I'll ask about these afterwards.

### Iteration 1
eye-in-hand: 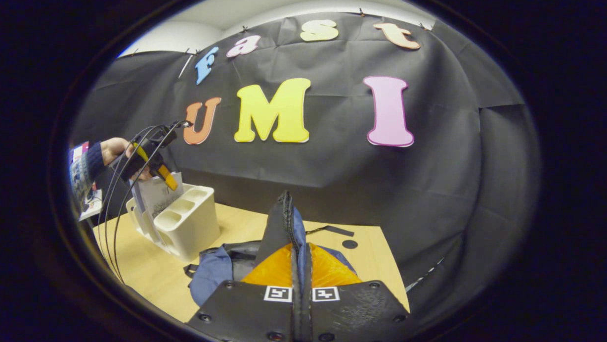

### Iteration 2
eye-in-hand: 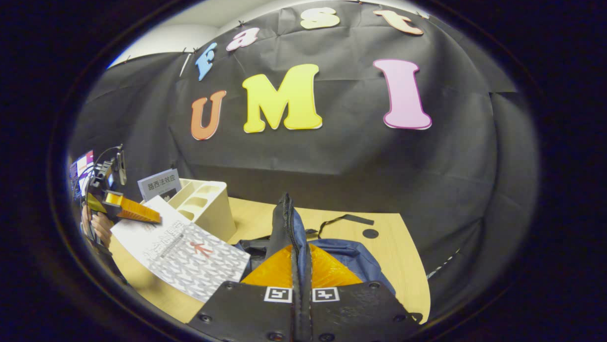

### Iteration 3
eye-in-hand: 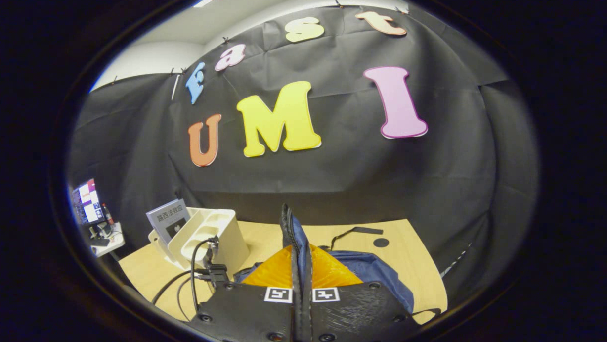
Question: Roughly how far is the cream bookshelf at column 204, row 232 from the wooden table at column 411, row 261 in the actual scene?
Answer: I get 63.4 centimetres.

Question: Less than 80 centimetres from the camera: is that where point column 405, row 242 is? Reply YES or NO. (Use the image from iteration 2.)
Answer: YES

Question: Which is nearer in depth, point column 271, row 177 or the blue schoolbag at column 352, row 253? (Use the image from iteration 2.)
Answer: It's the blue schoolbag at column 352, row 253.

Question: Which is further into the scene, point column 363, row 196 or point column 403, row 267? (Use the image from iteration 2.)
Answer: Point column 363, row 196 is further away.

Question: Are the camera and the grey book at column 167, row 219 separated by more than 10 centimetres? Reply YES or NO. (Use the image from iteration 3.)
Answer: YES

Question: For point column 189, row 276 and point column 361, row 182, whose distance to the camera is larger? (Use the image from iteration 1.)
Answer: Point column 361, row 182, it's more distant.

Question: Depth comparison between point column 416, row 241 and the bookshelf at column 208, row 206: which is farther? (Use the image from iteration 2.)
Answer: That would be point column 416, row 241.

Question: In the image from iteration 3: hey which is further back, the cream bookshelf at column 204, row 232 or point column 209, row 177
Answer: Point column 209, row 177 is the more distant one.

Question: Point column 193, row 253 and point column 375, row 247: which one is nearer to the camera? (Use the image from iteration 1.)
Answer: Point column 193, row 253 is closest.

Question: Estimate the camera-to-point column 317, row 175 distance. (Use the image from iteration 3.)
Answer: Roughly 59.3 centimetres from the viewpoint.

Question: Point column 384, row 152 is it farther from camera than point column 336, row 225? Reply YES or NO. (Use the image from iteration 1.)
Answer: NO

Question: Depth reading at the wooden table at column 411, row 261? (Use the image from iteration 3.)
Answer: Roughly 32.7 centimetres from the viewpoint.

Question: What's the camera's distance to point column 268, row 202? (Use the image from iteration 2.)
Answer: That's 72.9 centimetres.

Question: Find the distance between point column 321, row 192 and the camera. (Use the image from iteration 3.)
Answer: Estimated at 59.6 centimetres.

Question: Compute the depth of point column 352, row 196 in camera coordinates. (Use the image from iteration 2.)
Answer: That's 59.3 centimetres.

